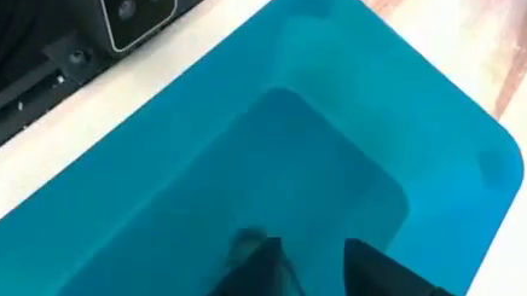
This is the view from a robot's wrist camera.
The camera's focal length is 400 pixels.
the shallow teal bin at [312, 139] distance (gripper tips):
0.117 meters
